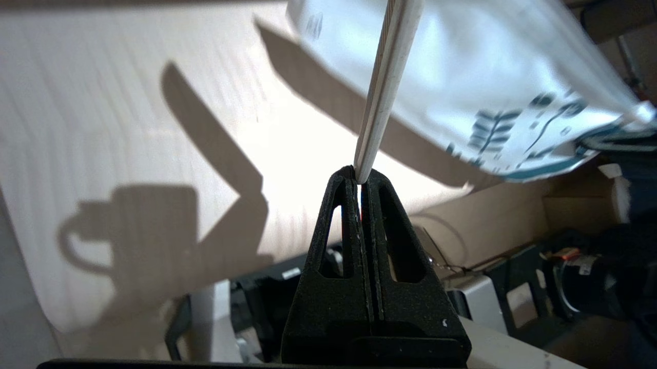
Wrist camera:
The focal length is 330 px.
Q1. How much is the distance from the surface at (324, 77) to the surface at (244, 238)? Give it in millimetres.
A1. ~150 millimetres.

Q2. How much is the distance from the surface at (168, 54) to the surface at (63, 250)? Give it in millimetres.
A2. ~150 millimetres.

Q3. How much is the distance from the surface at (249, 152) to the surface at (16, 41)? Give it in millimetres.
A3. ~157 millimetres.

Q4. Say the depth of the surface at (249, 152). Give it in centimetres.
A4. ~25.8 centimetres.

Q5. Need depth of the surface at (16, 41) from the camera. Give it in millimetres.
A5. ~207 millimetres.

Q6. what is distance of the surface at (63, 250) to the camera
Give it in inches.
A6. ~8.4 inches.

